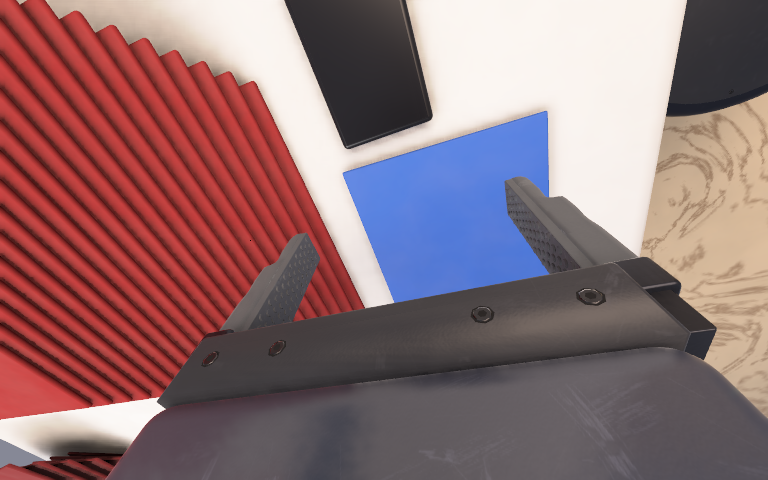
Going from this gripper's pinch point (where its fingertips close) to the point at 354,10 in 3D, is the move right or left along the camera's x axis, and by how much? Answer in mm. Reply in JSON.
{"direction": "left", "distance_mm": 28}

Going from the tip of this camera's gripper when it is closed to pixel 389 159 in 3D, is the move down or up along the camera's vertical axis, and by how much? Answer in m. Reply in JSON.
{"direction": "up", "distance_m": 0.051}

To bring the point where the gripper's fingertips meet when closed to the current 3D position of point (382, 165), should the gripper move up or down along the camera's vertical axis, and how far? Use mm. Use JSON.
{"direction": "up", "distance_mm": 47}

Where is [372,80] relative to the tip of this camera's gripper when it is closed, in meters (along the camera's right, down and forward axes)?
(-0.018, -0.094, 0.024)

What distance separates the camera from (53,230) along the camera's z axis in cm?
18.1

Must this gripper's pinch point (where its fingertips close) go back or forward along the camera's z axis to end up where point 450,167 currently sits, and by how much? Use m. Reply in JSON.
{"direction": "forward", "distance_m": 0.052}

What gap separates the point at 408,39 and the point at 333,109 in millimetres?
63

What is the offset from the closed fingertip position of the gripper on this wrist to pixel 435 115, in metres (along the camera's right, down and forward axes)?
(0.026, -0.079, 0.039)

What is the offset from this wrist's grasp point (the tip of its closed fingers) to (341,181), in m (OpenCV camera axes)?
(-0.045, -0.038, 0.070)

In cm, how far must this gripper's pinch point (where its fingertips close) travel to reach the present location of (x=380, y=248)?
9.7

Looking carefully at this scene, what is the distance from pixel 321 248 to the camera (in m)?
0.25

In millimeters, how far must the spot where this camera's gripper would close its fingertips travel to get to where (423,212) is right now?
78

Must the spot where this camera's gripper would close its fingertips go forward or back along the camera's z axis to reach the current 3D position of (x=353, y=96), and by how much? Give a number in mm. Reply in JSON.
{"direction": "forward", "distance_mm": 29}

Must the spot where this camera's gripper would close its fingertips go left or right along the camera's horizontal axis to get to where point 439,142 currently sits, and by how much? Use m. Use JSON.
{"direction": "right", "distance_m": 0.031}

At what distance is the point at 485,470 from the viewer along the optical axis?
37 millimetres

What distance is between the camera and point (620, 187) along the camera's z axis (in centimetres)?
21.3

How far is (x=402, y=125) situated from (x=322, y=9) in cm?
8.0

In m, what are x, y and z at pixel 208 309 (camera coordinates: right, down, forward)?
(-0.151, 0.060, 0.238)

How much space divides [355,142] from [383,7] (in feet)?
0.26

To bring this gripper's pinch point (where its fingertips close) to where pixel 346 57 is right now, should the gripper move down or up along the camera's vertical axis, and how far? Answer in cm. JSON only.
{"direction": "up", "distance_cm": 10.5}
